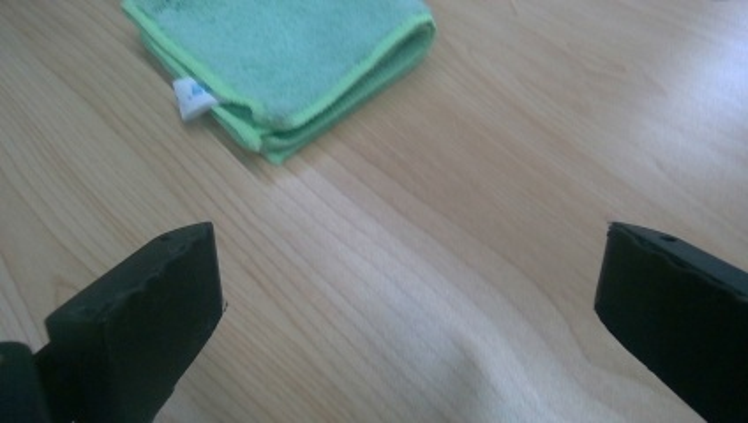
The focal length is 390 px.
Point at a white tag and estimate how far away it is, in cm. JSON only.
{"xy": [196, 101], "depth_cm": 18.1}
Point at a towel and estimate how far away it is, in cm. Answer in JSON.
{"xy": [291, 59], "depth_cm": 19.9}
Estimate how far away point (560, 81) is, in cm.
21.8
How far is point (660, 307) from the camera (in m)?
0.07
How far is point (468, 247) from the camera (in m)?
0.17
